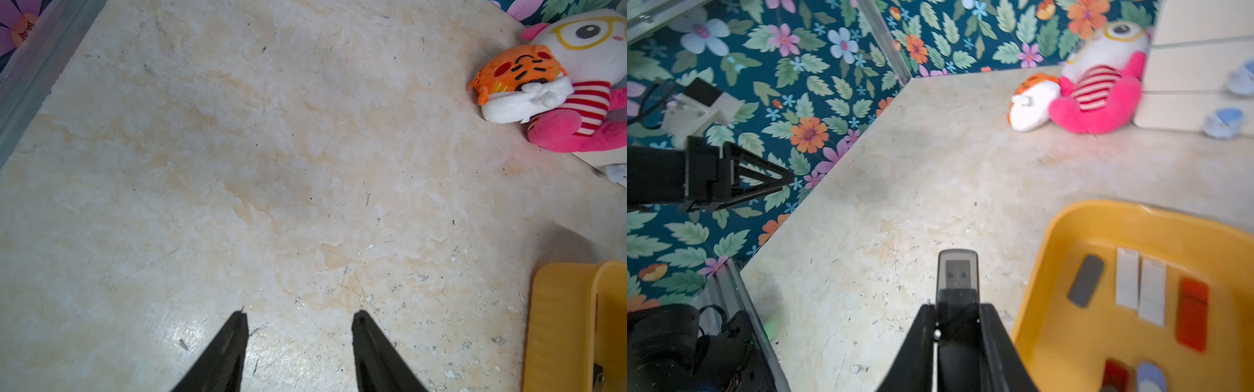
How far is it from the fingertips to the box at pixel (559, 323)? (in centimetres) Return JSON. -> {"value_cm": 37}
